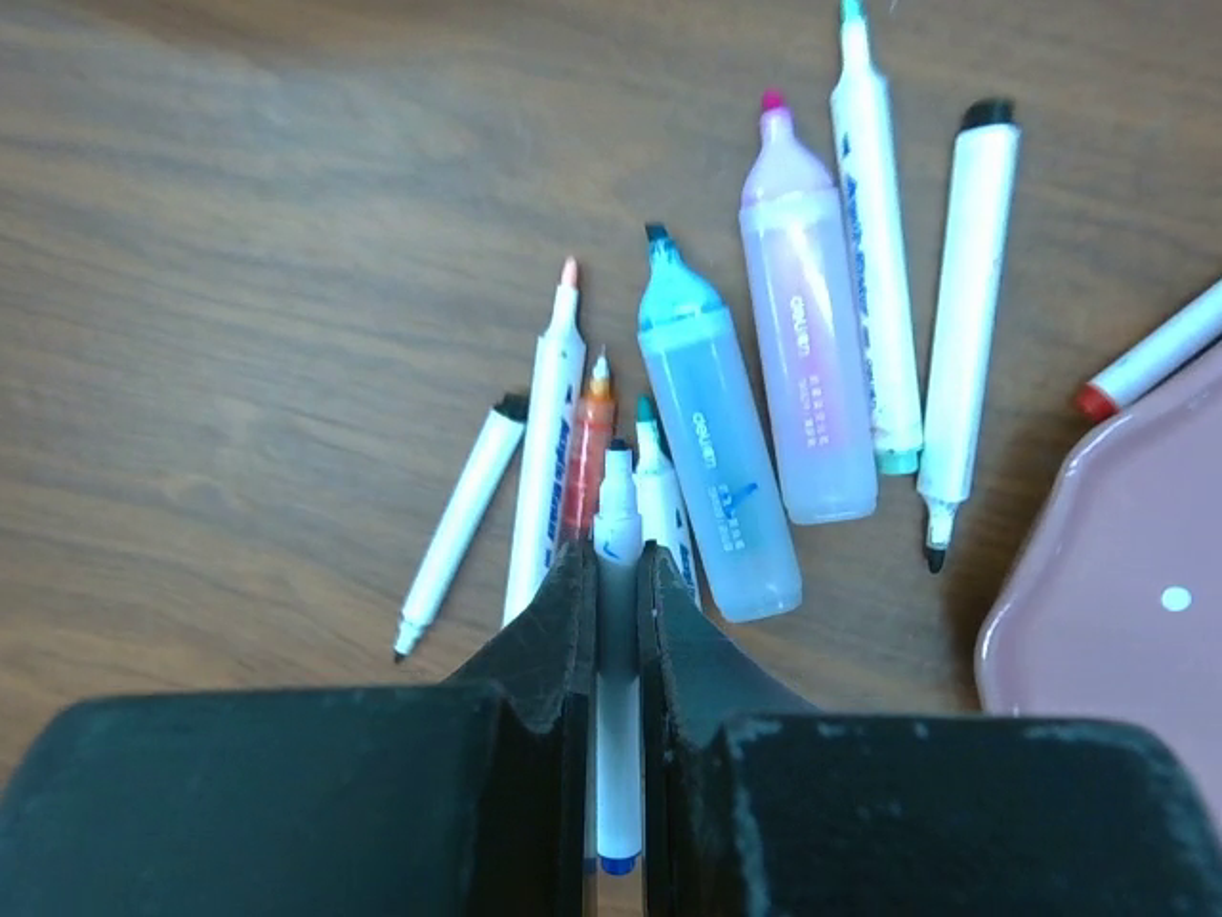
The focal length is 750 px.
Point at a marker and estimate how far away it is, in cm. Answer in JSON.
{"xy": [986, 144], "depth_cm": 16.7}
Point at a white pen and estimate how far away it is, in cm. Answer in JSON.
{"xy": [499, 438], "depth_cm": 20.0}
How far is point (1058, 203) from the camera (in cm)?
17.7
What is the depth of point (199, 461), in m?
0.22
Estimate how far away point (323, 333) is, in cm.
20.9
